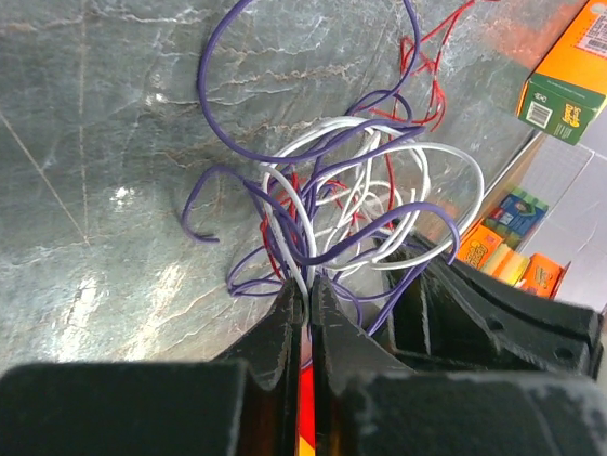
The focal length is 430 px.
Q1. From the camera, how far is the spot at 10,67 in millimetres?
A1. ~84 millimetres

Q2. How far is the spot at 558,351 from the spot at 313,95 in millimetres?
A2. ~171 millimetres

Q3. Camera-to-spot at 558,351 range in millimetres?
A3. ~205 millimetres

